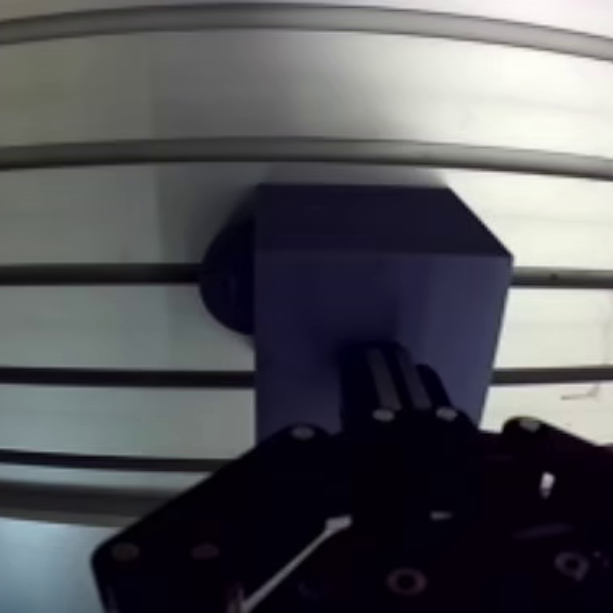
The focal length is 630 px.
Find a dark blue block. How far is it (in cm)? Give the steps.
Location: (383, 266)
Opposite edges: (254, 312), (502, 309)
Span in the image = √((502 − 254)² + (312 − 309)²) = 248 px
Actual span ≈ 7.4 cm
Depth = focal length × actual span / span in the image = 630 × 7.4 / 248 = 18.8 cm
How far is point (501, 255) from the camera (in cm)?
17.3
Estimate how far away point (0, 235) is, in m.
0.238
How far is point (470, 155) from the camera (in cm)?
23.1
